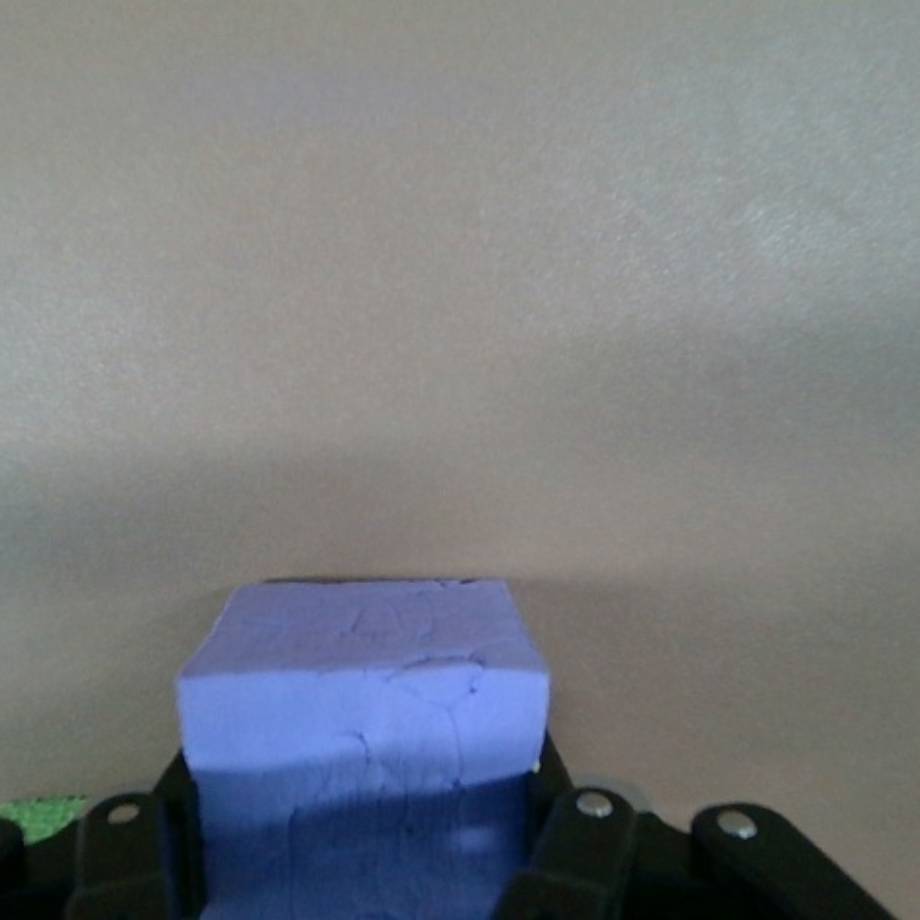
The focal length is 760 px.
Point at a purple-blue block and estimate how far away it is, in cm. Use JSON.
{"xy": [365, 718], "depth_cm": 12.0}
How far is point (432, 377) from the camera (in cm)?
17.8
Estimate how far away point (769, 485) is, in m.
0.180
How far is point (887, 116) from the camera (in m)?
0.170
